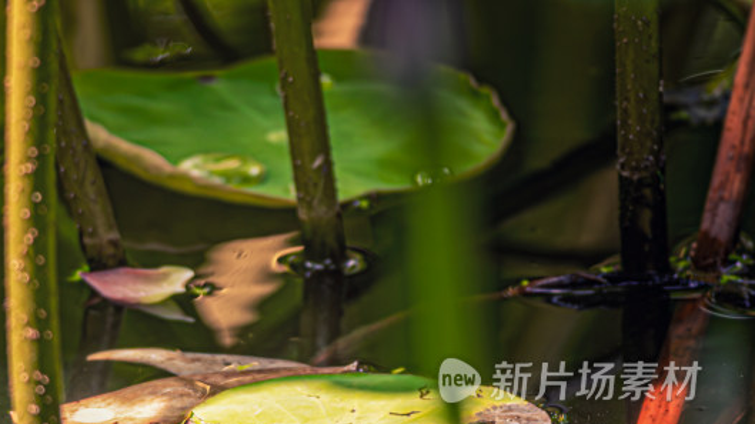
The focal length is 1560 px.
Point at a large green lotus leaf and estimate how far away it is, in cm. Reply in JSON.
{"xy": [251, 127], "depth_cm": 71.3}
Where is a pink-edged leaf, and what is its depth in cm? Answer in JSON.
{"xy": [139, 283], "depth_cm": 59.7}
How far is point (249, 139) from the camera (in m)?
0.70
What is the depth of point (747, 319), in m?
0.54
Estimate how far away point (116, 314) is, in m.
0.57
